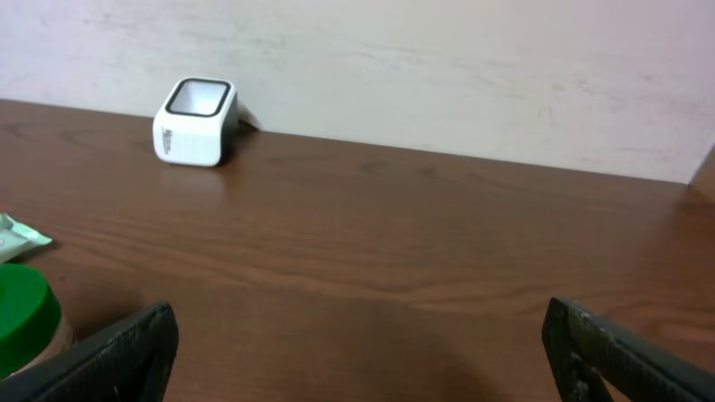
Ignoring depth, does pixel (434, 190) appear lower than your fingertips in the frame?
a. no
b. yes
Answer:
a
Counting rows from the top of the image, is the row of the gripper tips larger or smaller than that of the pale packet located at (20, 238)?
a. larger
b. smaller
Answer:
a
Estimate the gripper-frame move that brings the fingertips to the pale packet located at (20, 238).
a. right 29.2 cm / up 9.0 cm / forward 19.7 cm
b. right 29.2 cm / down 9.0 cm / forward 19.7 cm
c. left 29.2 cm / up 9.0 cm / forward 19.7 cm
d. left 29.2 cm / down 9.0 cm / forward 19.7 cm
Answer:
d
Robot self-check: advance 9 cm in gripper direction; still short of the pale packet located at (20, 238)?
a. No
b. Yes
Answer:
b
